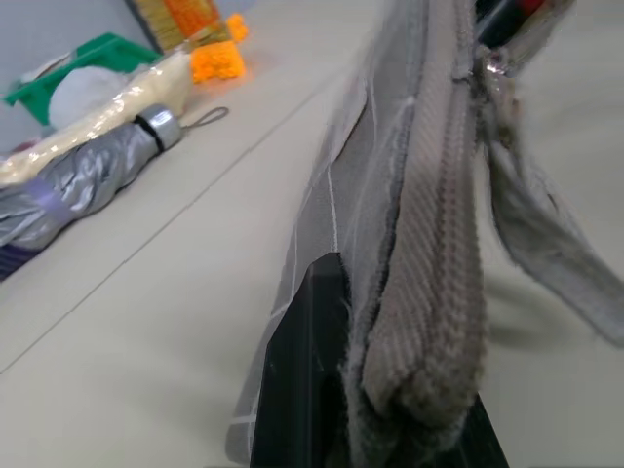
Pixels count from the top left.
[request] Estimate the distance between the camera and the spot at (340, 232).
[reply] 10.8 cm
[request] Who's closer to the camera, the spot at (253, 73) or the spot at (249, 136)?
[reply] the spot at (249, 136)
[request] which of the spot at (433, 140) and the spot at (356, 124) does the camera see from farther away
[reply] the spot at (356, 124)
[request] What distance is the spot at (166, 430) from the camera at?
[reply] 14.5 cm
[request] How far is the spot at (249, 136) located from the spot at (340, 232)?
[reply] 23.7 cm
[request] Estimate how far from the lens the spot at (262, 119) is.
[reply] 33.9 cm
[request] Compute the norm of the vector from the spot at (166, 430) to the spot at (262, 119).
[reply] 26.2 cm
